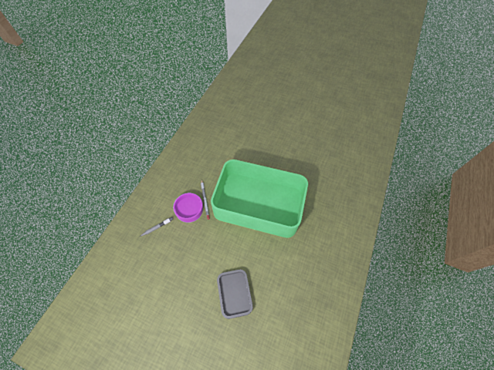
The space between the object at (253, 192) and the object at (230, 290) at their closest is 108 mm.
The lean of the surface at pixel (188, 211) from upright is 90 degrees.
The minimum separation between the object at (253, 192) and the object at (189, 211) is 28 mm.
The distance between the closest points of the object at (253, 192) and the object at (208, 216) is 12 mm.
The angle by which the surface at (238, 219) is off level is 90 degrees.
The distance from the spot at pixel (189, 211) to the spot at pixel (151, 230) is 102 mm.
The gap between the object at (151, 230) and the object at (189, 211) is 12 mm.
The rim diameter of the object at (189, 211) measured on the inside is 68 mm.
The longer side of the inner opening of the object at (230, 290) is 87 mm.
